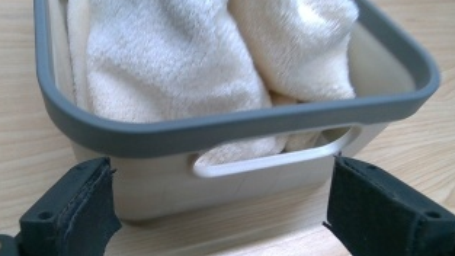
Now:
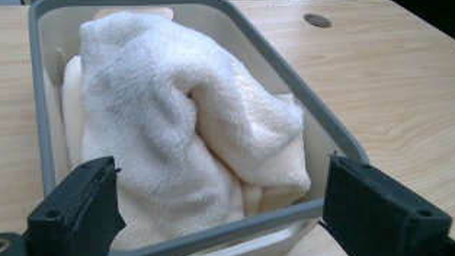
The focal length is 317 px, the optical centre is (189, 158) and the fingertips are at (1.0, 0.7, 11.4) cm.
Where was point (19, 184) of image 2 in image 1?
[15, 96]
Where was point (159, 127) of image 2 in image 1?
out of view
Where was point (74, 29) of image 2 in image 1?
out of view
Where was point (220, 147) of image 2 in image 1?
[255, 37]
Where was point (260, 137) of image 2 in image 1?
[309, 20]
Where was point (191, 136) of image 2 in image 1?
[224, 5]
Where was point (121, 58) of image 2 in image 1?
out of view
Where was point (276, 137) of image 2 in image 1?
[327, 25]
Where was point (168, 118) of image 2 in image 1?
out of view
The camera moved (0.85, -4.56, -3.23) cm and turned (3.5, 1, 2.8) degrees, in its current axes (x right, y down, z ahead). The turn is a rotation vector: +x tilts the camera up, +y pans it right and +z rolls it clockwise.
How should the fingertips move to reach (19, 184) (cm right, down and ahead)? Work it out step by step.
Match in image 1: (15, 96)
Lens distortion: small
Without the rotation = (15, 96) rotated by (-3.5, -1, -2.8) degrees = (7, 124)
Disparity in y = 124 - 184 = -60 px
Pixels from centre = 124 - 158 = -34 px
Depth = (focal length * move down - pixels from centre * move ahead) / disparity = (317 * (-4.56) - (-34) * (-3.23)) / (-60) = (-1445.52 - 109.82) / (-60) = -1555.34 / (-60) = 25.9 cm
Right of the camera = (x - centre x) * depth / focal length = (19 - 189) * 25.9 / 317 = -13.9 cm
Down from the camera = (y - centre y) * depth / focal length = (184 - 158) * 25.9 / 317 = 2.1 cm
From the fingertips = (right, down, depth) - fingertips = (-13.9, 2.1, 25.9) - (1.0, 0.7, 11.4) = (-14.9, 1.4, 14.5) cm
Would closing now pinch that exact spot? no
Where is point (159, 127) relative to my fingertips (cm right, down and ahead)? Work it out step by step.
Match in image 1: out of view, so can't triangulate
Estimated depth ~ 16.6 cm
Right of the camera = (x - centre x) * depth / focal length = (159 - 189) * 16.6 / 317 = -1.6 cm
Down from the camera = (y - centre y) * depth / focal length = (127 - 158) * 16.6 / 317 = -1.6 cm
From the fingertips = (right, down, depth) - fingertips = (-1.6, -1.6, 16.6) - (1.0, 0.7, 11.4) = (-2.6, -2.3, 5.2) cm
Would closing now pinch that exact spot? no
